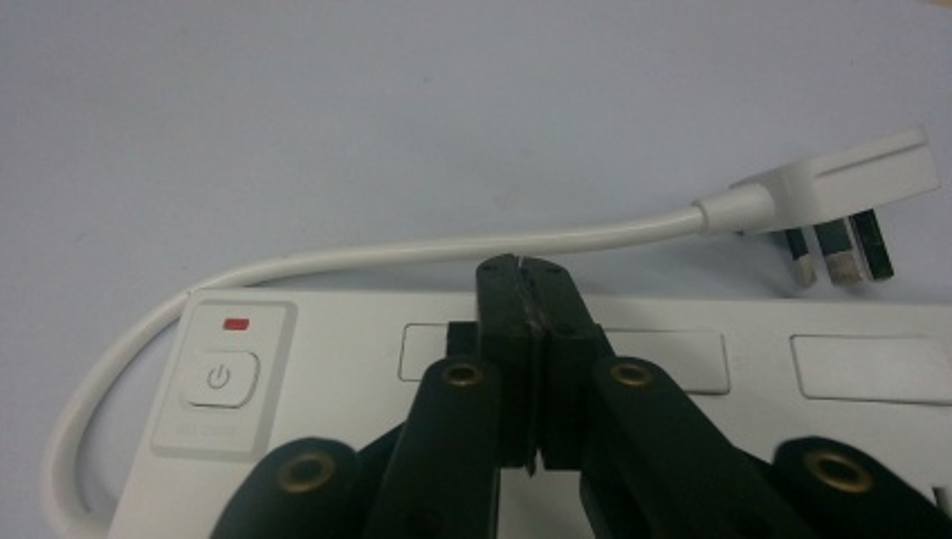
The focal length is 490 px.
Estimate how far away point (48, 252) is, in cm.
17.5
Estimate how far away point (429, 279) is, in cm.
15.3
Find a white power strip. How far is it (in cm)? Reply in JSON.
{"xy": [299, 364], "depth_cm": 11.8}
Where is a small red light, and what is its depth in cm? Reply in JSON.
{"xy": [236, 324], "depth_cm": 12.3}
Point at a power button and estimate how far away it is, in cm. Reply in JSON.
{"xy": [223, 371], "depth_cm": 11.8}
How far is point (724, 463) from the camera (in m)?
0.054
